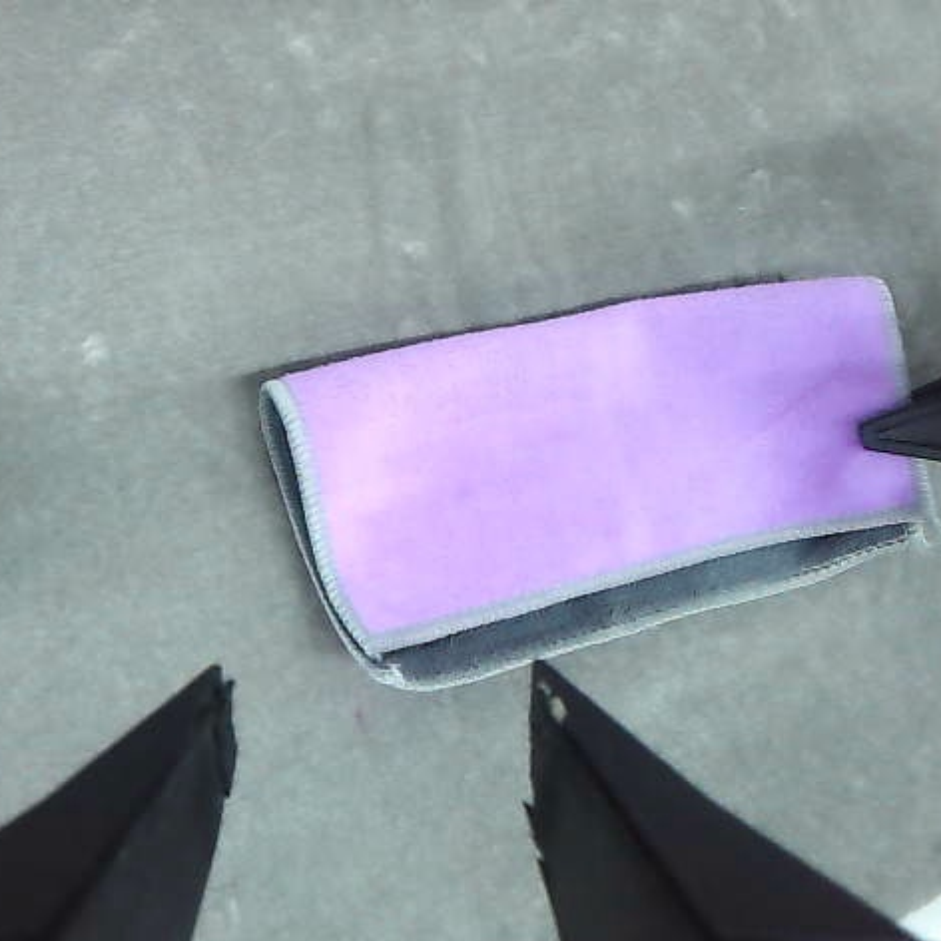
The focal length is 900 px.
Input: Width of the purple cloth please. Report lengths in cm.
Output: For the purple cloth, the width is 9.8cm.
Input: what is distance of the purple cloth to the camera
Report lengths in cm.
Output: The camera is separated from the purple cloth by 33.0cm.
